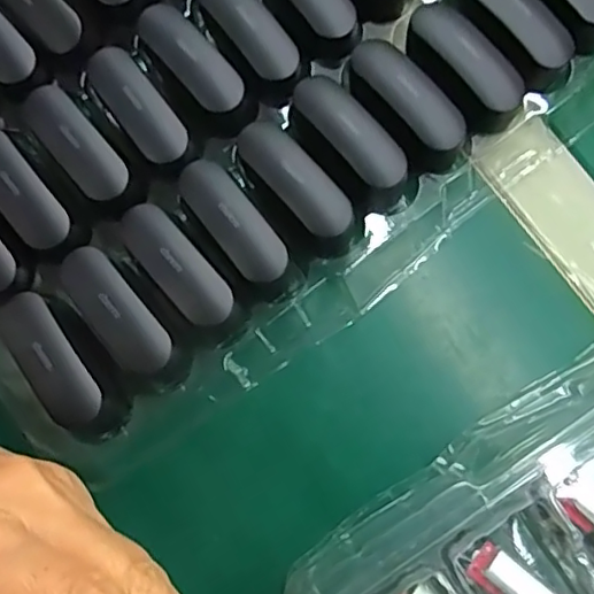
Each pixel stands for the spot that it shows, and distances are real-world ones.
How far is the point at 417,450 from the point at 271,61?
18.2cm

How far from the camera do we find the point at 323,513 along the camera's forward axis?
28.7 cm

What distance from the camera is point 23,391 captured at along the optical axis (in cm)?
31.7

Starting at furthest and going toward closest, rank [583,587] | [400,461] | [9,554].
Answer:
[400,461]
[583,587]
[9,554]

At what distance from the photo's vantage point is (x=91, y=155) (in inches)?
11.28

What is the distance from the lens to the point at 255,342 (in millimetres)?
298

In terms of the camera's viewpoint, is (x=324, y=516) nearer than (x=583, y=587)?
No

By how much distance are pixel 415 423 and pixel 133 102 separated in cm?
18.7

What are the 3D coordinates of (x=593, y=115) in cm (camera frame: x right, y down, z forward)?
(14.6, -8.9, 32.3)

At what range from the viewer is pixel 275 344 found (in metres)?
0.300

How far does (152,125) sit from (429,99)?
0.121 metres

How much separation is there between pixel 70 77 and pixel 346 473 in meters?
0.221

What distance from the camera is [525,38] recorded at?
29.4 centimetres

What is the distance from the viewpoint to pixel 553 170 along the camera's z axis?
0.316 m

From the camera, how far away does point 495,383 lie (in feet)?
0.968

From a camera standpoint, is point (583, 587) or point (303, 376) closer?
point (583, 587)

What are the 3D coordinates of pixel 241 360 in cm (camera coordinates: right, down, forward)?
(-2.5, 2.9, 29.9)

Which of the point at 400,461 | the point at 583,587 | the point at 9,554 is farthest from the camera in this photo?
the point at 400,461

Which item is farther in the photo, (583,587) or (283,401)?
(283,401)

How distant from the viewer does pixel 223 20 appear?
0.998 ft

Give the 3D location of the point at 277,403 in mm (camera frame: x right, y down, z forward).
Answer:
(-9, 49, 301)

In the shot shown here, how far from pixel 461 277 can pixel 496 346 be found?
0.119 feet

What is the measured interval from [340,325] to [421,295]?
0.133 feet
